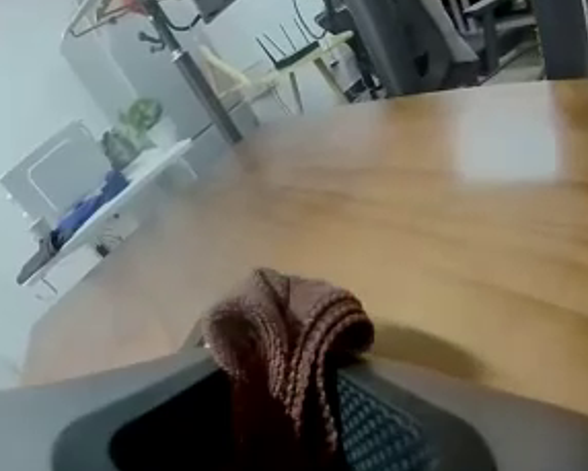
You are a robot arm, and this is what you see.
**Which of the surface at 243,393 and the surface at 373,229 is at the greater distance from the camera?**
It's the surface at 373,229.

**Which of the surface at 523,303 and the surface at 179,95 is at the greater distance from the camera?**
It's the surface at 179,95.

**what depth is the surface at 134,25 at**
1070 mm or so.

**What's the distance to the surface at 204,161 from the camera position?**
Roughly 1421 mm.

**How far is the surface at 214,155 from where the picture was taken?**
Close to 1436 mm.

